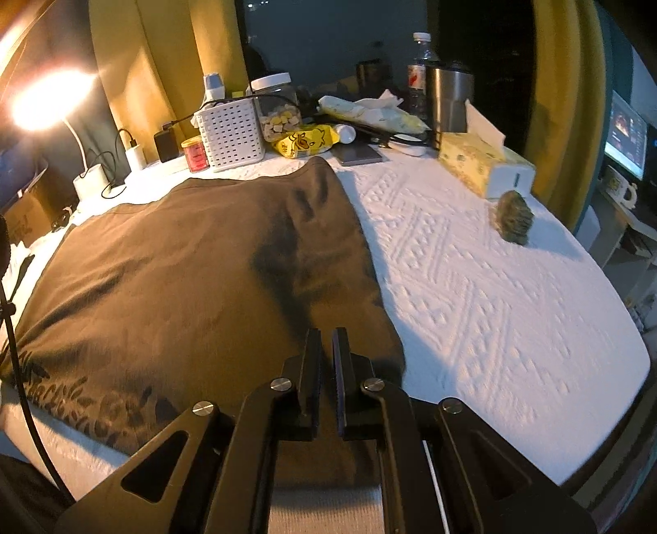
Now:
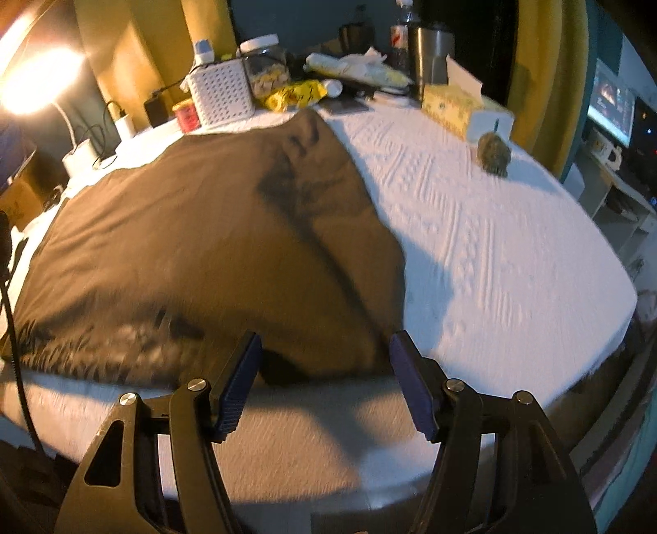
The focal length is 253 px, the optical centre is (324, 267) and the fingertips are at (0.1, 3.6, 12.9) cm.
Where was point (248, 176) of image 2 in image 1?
[247, 241]
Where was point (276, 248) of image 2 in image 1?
[266, 340]
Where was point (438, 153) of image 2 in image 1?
[454, 215]
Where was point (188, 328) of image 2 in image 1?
[172, 415]
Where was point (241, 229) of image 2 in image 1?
[232, 310]
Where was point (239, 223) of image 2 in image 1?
[231, 300]
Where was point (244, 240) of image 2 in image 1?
[233, 324]
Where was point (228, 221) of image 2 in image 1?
[219, 297]
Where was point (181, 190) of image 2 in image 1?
[178, 246]
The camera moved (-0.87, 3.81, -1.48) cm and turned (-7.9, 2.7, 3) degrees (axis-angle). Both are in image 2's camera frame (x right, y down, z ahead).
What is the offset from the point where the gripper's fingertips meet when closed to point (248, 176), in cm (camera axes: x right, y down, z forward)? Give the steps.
Match in image 1: (247, 241)
Lens distortion: too large to triangulate
Depth by eye ~ 21.3 cm
Right of the camera ~ -6.9 cm
Down from the camera ~ -8.3 cm
From the fingertips = (right, down, depth) - fingertips = (-6.9, -8.3, 21.3) - (0.1, 3.6, 12.9) = (-7.0, -11.9, 8.4) cm
Is that point where the fingertips would close? no
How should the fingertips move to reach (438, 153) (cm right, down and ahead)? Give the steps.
Match in image 1: (454, 215)
Lens distortion: too large to triangulate
Depth by eye ~ 24.6 cm
Right of the camera ~ 12.9 cm
Down from the camera ~ -13.0 cm
From the fingertips = (right, down, depth) - fingertips = (12.9, -13.0, 24.6) - (0.1, 3.6, 12.9) = (12.8, -16.6, 11.7) cm
Is that point where the fingertips would close? no
